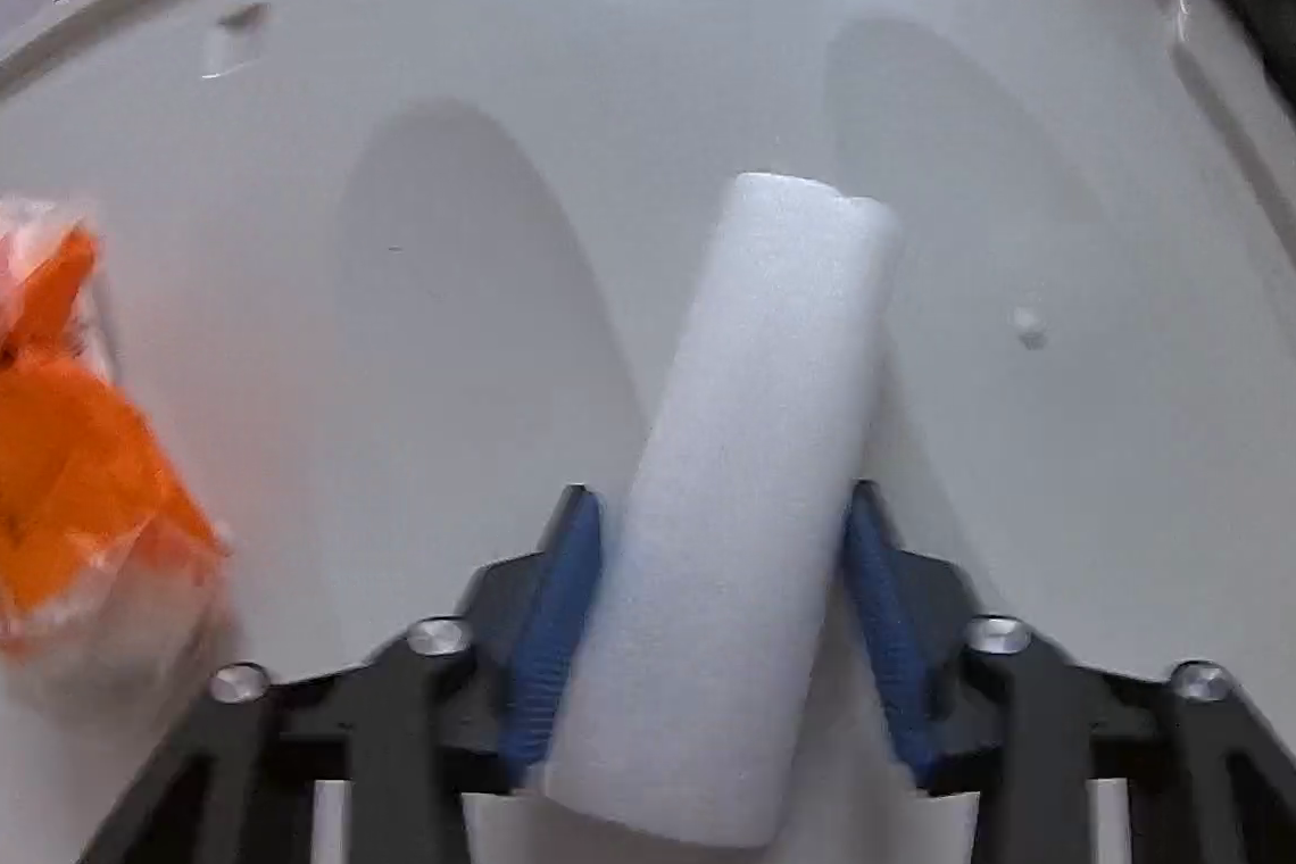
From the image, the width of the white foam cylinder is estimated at 0.03 m.
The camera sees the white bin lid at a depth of 0.15 m.
